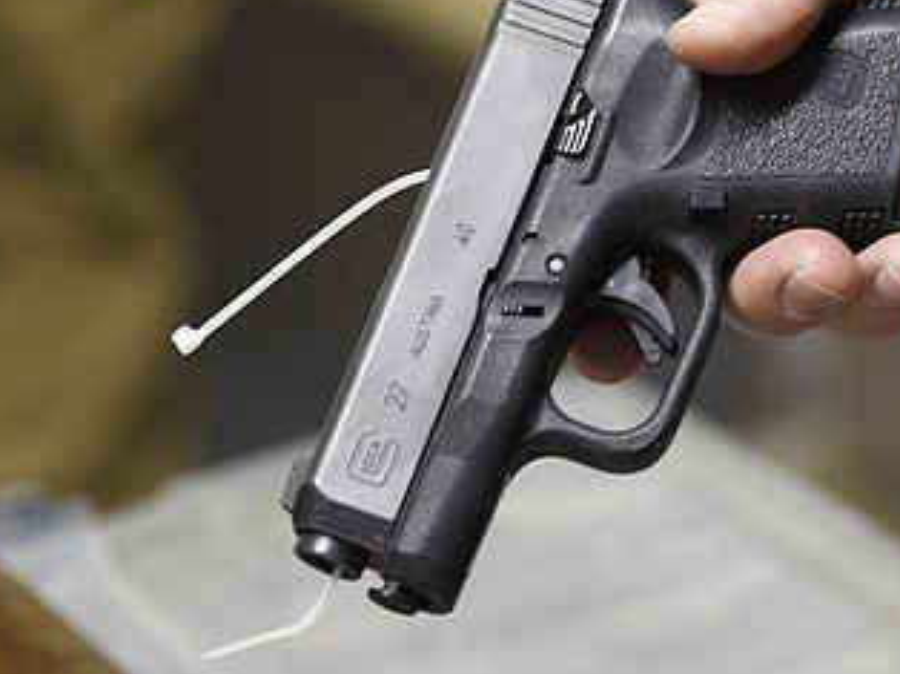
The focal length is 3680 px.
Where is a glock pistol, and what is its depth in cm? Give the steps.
Position in the image: (586, 230)
Opposite edges: (316, 563), (855, 1)
Size in the image = √((855 − 316)² + (563 − 1)²) = 779 px
Real size ≈ 17.1 cm
Distance from the camera = focal length × real size ÷ size in the image = 3680 × 17.1 ÷ 779 = 80.8 cm
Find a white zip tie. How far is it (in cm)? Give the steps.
Position in the image: (293, 259)
Opposite edges: (176, 348), (428, 167)
Size in the image = √((428 − 176)² + (348 − 167)²) = 310 px
Real size ≈ 6.8 cm
Distance from the camera = focal length × real size ÷ size in the image = 3680 × 6.8 ÷ 310 = 80.7 cm
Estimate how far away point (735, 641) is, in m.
0.96
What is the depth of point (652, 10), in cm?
81.8
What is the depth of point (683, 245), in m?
0.81
